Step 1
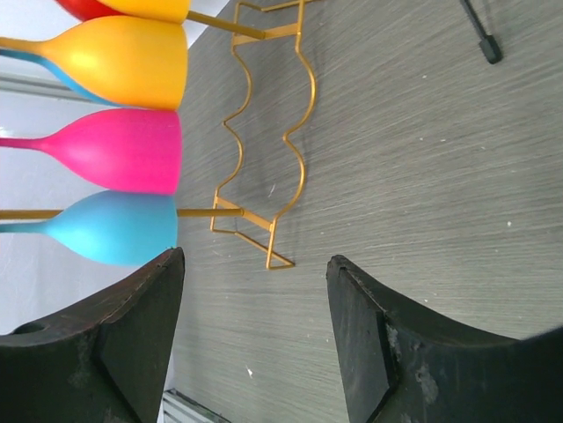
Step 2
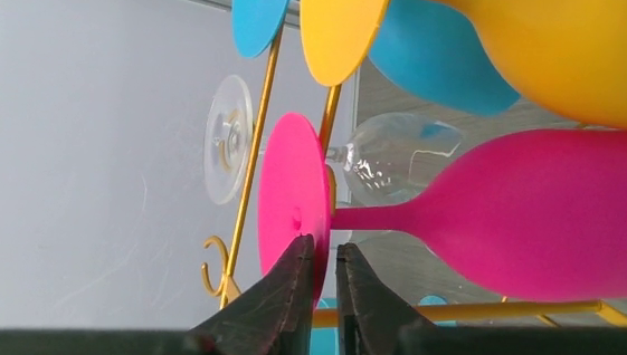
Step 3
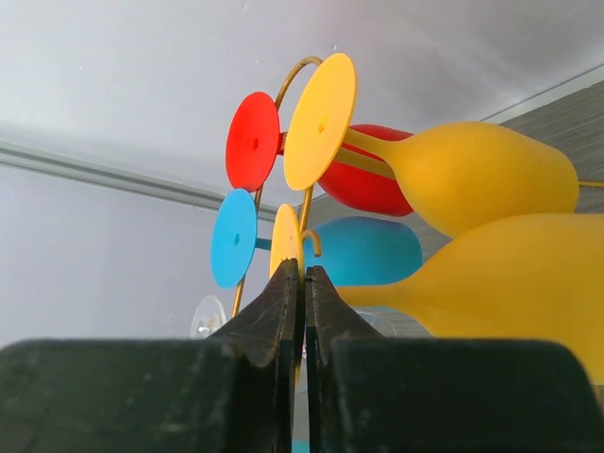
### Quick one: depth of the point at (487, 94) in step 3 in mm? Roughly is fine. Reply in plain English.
Close to 489 mm.

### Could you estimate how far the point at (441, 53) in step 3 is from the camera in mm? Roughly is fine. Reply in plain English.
Maybe 426 mm.

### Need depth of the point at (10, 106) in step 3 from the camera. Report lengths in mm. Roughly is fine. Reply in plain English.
Close to 543 mm.

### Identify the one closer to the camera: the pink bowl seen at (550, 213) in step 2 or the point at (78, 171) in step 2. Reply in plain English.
the pink bowl seen at (550, 213) in step 2

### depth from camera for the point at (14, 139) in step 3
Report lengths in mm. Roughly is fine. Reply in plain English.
That's 628 mm.

